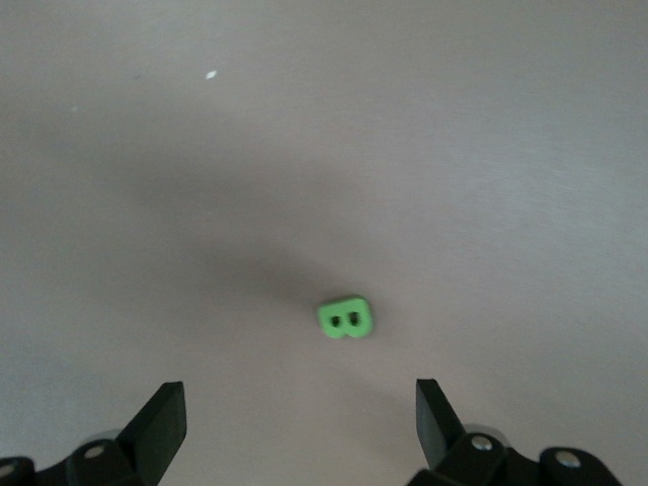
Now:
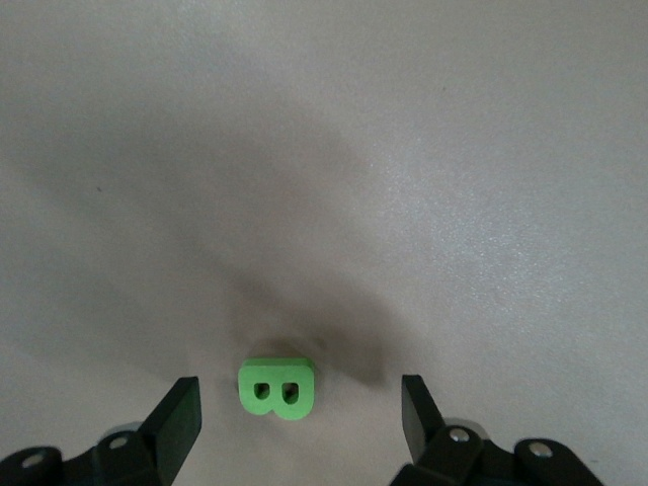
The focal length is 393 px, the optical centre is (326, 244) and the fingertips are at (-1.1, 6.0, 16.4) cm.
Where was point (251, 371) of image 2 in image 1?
[326, 309]
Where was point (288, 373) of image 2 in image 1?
[350, 306]
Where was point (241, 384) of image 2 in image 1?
[321, 319]
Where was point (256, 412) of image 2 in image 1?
[333, 336]
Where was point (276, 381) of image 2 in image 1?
[343, 313]
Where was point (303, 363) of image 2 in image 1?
[359, 298]
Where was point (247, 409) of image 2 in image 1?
[327, 335]
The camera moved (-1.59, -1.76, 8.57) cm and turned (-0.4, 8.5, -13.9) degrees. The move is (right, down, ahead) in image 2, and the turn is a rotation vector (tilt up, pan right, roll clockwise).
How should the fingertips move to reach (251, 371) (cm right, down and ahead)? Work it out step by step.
In image 1: (326, 309)
Lens distortion: small
Without the rotation = (326, 309) rotated by (0.4, -8.5, 13.9) degrees = (252, 298)
Parallax in y = 298 - 371 = -73 px
Pixels from centre = 298 - 244 = 54 px
Depth = (focal length * move down - pixels from centre * move ahead) / parallax = (393 * (-1.76) - 54 * 8.57) / (-73) = (-691.68 - 462.78) / (-73) = -1154.46 / (-73) = 15.8 cm
Right of the camera = (x - centre x) * depth / focal length = (251 - 326) * 15.8 / 393 = -3.0 cm
Down from the camera = (y - centre y) * depth / focal length = (371 - 244) * 15.8 / 393 = 5.1 cm
From the fingertips = (right, down, depth) - fingertips = (-3.0, 5.1, 15.8) - (-1.1, 6.0, 16.4) = (-1.9, -0.9, -0.6) cm
Between the fingers? yes
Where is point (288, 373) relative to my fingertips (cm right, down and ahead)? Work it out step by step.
In image 1: (350, 306)
Lens distortion: small
Without the rotation = (350, 306) rotated by (0.4, -8.5, 13.9) degrees = (277, 300)
Parallax in y = 300 - 373 = -73 px
Pixels from centre = 300 - 244 = 56 px
Depth = (focal length * move down - pixels from centre * move ahead) / parallax = (393 * (-1.76) - 56 * 8.57) / (-73) = (-691.68 - 479.92) / (-73) = -1171.6 / (-73) = 16.0 cm
Right of the camera = (x - centre x) * depth / focal length = (288 - 326) * 16.0 / 393 = -1.5 cm
Down from the camera = (y - centre y) * depth / focal length = (373 - 244) * 16.0 / 393 = 5.3 cm
From the fingertips = (right, down, depth) - fingertips = (-1.5, 5.3, 16.0) - (-1.1, 6.0, 16.4) = (-0.4, -0.7, -0.4) cm
Between the fingers? yes
